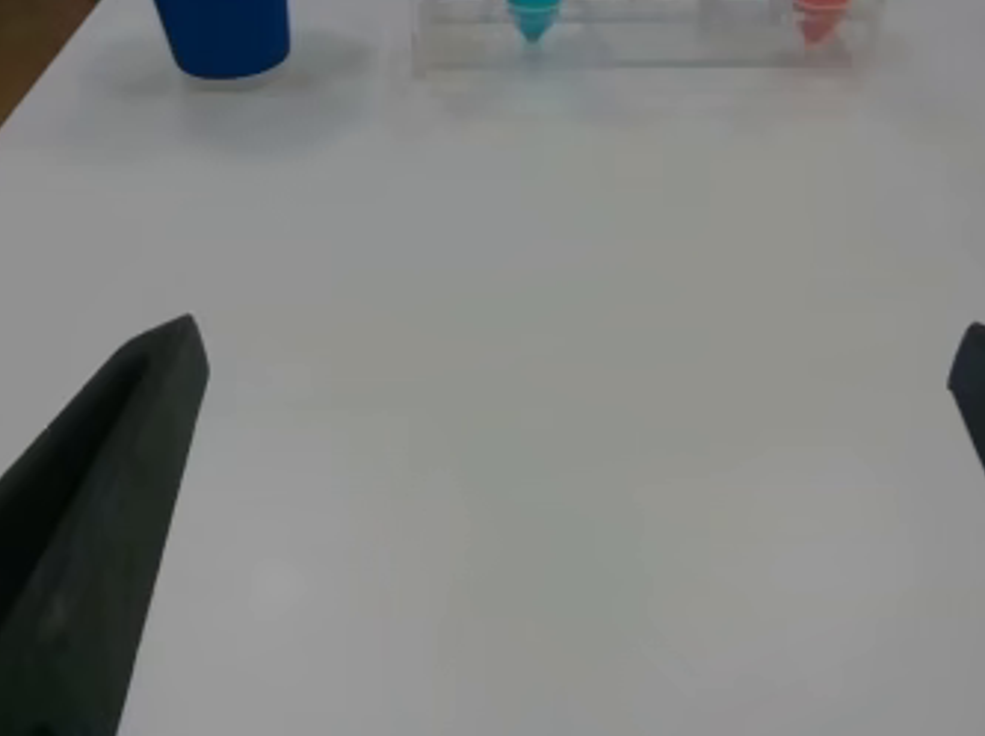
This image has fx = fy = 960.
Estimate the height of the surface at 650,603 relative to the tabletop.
0.000 metres.

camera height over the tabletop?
0.225 metres.

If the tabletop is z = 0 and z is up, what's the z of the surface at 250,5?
0.041 metres.

